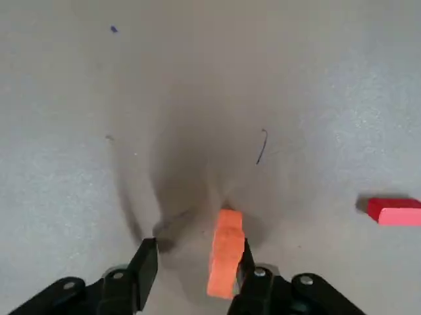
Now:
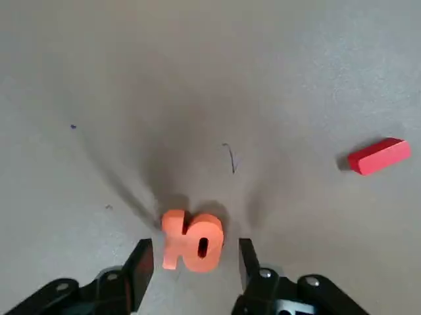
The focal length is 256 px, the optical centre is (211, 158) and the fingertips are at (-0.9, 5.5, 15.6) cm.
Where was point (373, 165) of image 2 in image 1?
[393, 217]
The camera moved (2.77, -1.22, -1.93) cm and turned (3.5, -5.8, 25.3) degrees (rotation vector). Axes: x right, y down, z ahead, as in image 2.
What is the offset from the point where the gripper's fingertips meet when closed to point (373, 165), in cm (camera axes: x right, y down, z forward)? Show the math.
Same point in image 1: (393, 217)
Lens distortion: small
Without the rotation = (393, 217) rotated by (-3.5, 5.8, -25.3) degrees = (448, 141)
Parallax in x = 448 - 373 = 75 px
Pixels from centre = 448 - 211 = 237 px
Depth = (focal length * move right - pixels from centre * move ahead) / parallax = (256 * 2.77 - 237 * (-1.93)) / 75 = (709.12 - (-457.41)) / 75 = 1166.53 / 75 = 15.6 cm
Right of the camera = (x - centre x) * depth / focal length = (373 - 211) * 15.6 / 256 = 9.9 cm
Down from the camera = (y - centre y) * depth / focal length = (165 - 158) * 15.6 / 256 = 0.4 cm
From the fingertips = (right, down, depth) - fingertips = (9.9, 0.4, 15.6) - (-0.9, 5.5, 15.6) = (10.8, -5.1, 0.0) cm
Between the fingers? no
